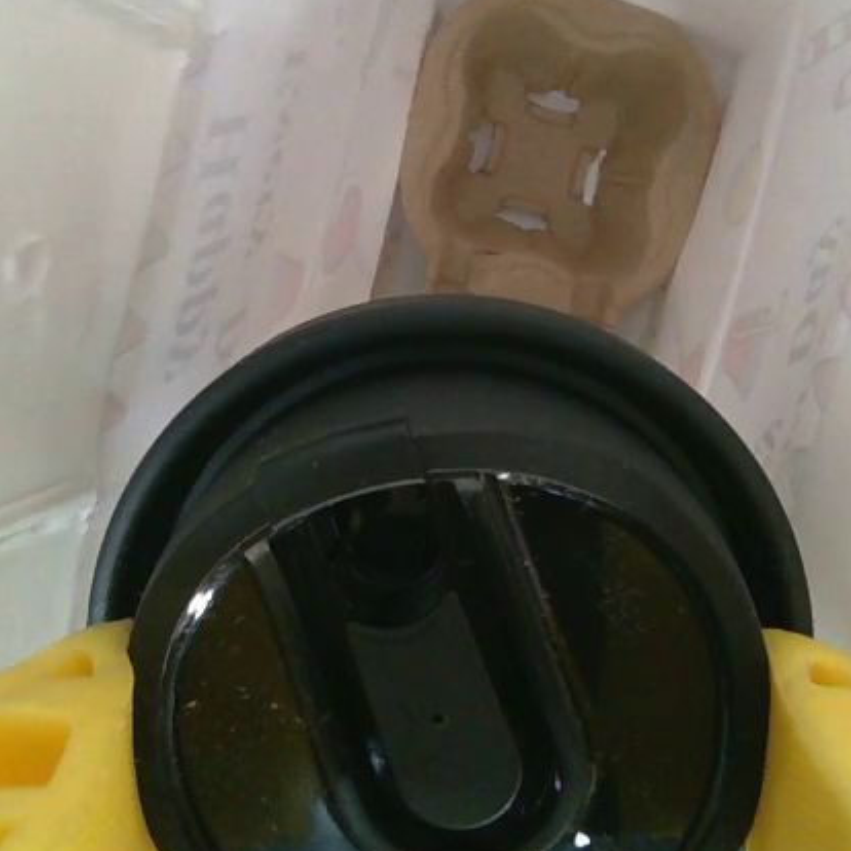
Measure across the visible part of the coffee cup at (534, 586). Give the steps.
Actual size: about 8.7 cm
Endpoints: (95, 586), (804, 586)
Size in the image = 804 - 95 = 709 px
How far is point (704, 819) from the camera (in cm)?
8.2
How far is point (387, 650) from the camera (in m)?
0.082
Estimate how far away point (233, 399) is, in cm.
9.4
